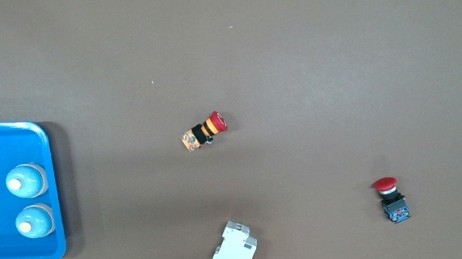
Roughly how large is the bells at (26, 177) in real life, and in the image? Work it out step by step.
Actual size: about 6.2 cm
Edges: (25, 163), (28, 198)
Apparent size = sqrt((28 - 25)^2 + (198 - 163)^2) = 35 px
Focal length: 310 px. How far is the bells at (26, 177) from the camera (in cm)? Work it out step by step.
Distance = focal length * actual size / apparent size = 310 * 6.2 / 35 = 54.9 cm
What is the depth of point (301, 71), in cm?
54.1
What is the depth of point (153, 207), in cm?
59.2
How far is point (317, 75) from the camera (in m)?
0.541
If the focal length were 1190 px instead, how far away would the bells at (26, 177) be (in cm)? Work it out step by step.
Distance = focal length * actual size / apparent size = 1190 * 6.2 / 35 = 210.8 cm
